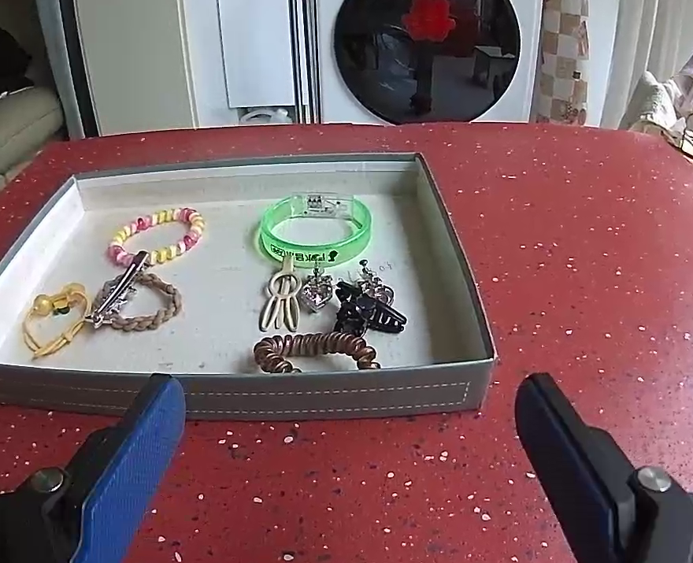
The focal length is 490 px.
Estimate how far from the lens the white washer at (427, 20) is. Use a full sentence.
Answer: The image puts the white washer at (427, 20) at a depth of 1107 millimeters.
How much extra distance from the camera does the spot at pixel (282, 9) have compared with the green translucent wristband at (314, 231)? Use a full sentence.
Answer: The difference in camera distance, the spot at pixel (282, 9) minus the green translucent wristband at (314, 231), is 788 millimeters.
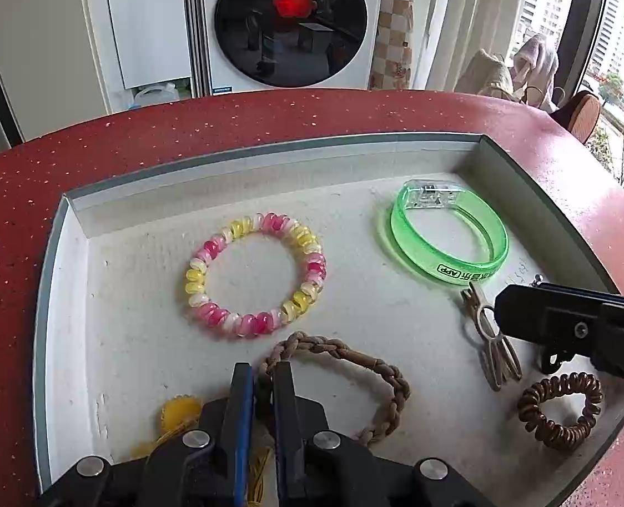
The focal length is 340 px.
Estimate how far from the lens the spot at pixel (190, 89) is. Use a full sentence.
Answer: The image puts the spot at pixel (190, 89) at a depth of 1036 millimeters.
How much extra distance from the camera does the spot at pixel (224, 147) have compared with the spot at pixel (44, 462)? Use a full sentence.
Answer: The difference in camera distance, the spot at pixel (224, 147) minus the spot at pixel (44, 462), is 174 millimeters.
